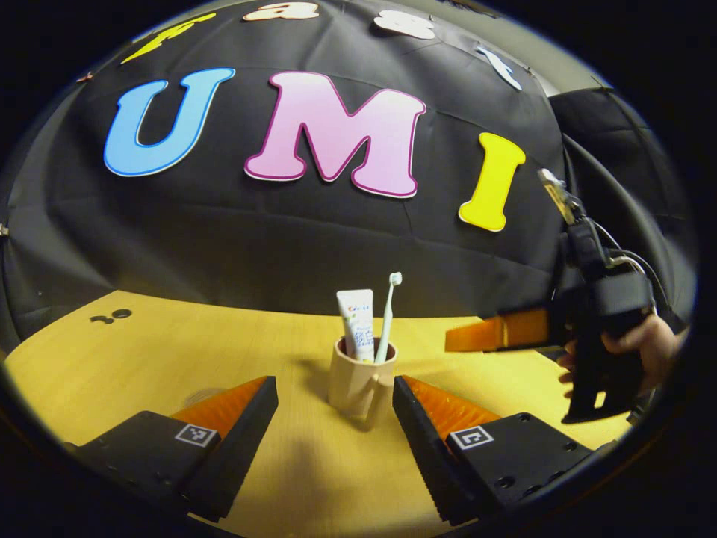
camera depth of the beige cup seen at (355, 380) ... 222 mm.
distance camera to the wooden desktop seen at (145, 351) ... 242 mm.
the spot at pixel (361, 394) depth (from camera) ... 227 mm.
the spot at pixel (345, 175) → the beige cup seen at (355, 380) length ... 424 mm.
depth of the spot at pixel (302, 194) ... 454 mm.
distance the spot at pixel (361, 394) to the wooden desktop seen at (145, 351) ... 339 mm.
